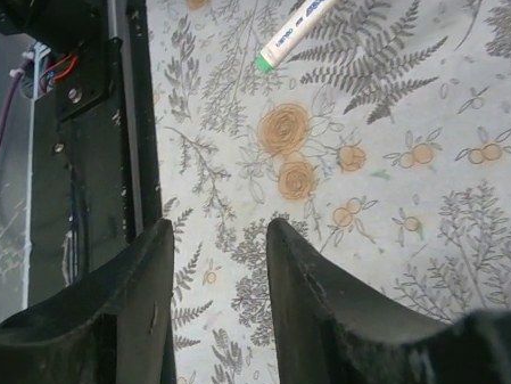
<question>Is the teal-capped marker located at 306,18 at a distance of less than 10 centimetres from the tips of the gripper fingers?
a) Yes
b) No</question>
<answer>b</answer>
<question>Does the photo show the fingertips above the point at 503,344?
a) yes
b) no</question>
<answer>a</answer>
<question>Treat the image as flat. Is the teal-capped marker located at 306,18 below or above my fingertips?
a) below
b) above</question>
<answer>b</answer>
